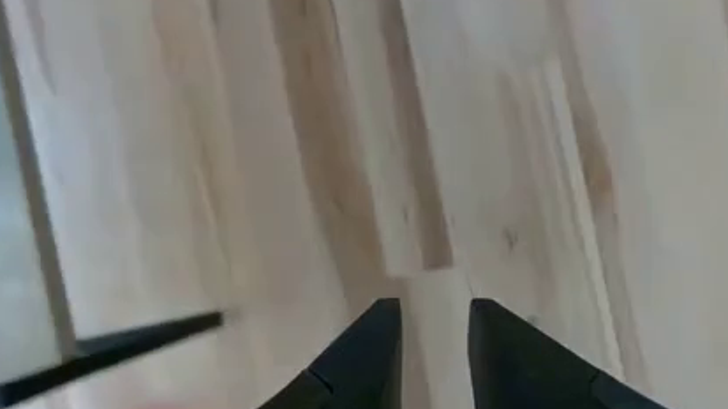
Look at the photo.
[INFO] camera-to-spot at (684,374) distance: 12.9in
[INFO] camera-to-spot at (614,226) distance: 13.3in
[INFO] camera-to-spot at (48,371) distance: 10.2in
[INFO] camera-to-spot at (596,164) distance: 13.4in
